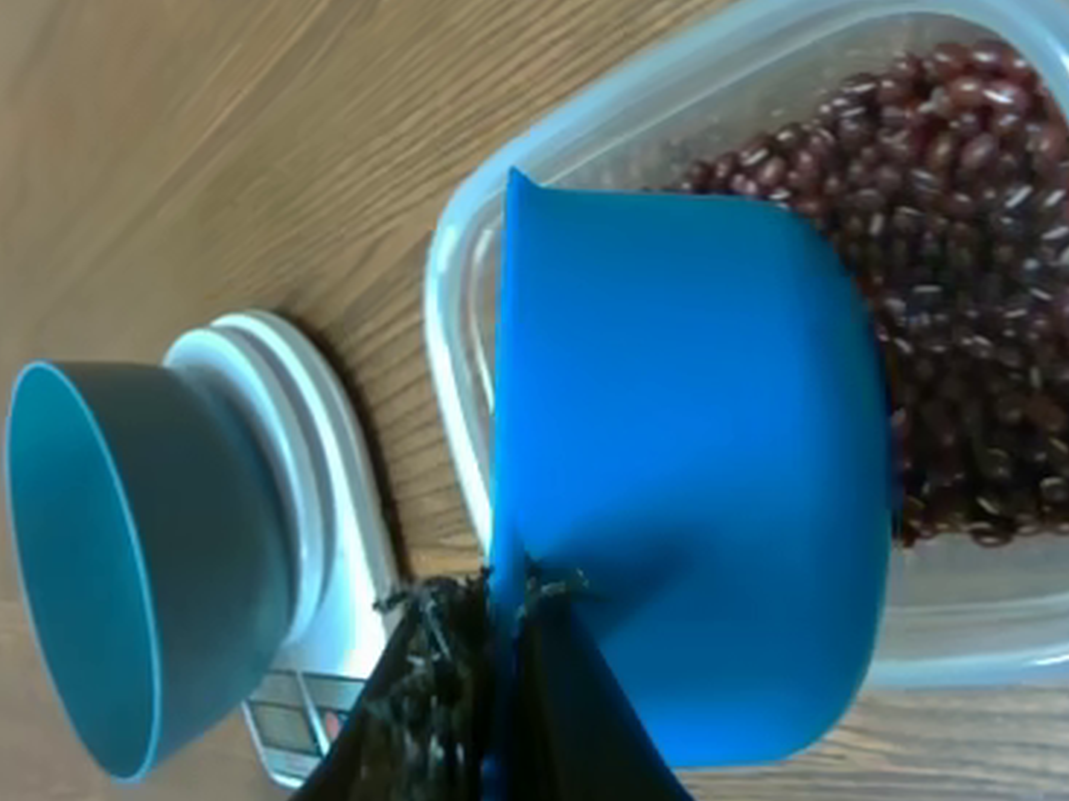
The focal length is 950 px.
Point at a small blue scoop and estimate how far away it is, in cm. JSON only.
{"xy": [694, 476], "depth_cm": 10.3}
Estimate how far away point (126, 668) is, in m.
0.423
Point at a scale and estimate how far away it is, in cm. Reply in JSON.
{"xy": [249, 356], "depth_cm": 38.9}
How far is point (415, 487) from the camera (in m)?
0.372
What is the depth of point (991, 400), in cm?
17.4
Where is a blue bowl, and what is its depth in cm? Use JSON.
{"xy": [152, 540], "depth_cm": 31.7}
